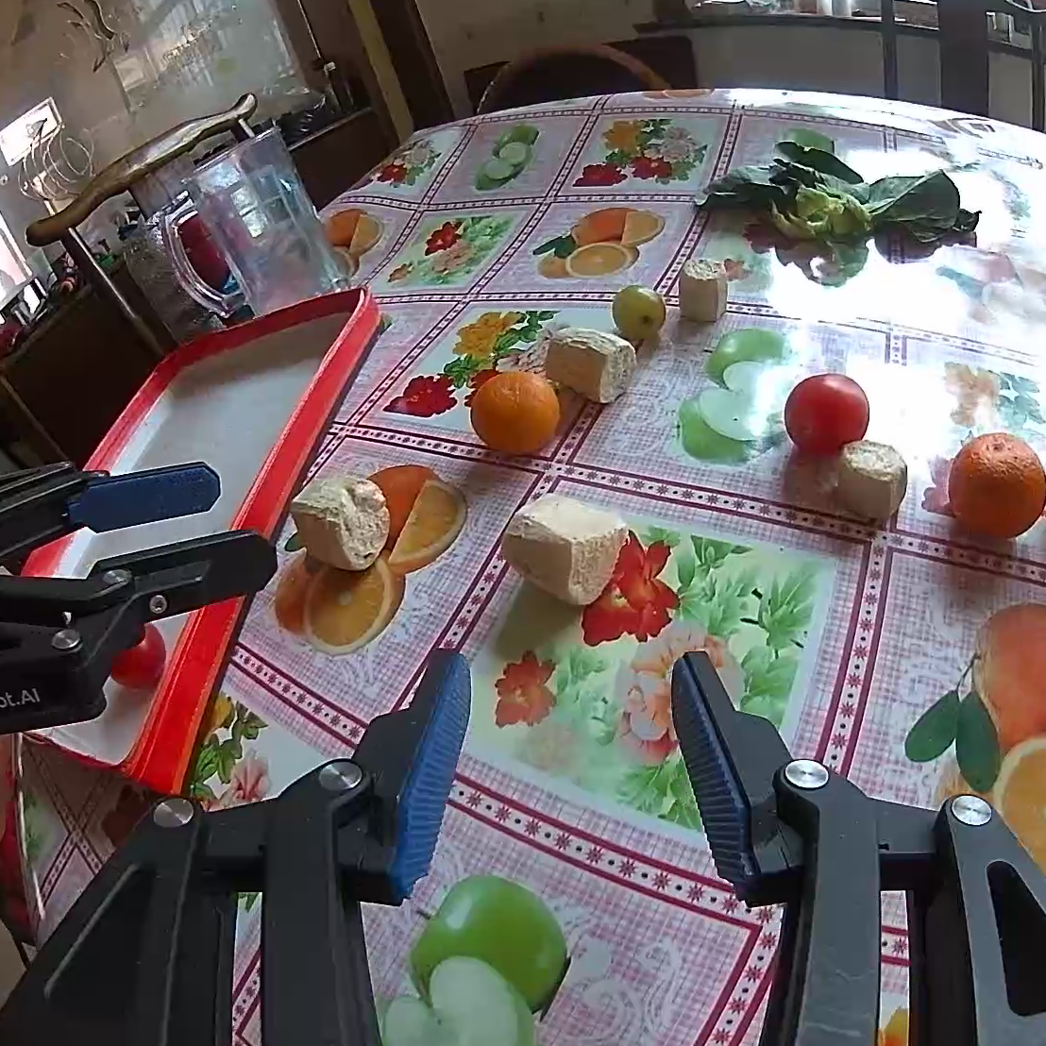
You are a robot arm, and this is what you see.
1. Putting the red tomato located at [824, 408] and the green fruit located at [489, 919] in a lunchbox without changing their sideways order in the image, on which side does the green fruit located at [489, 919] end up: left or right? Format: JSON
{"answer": "left"}
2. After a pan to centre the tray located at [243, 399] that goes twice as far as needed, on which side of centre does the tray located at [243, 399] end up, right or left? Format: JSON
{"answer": "right"}
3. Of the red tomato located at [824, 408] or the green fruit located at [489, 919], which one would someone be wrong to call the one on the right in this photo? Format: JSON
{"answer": "the green fruit"}
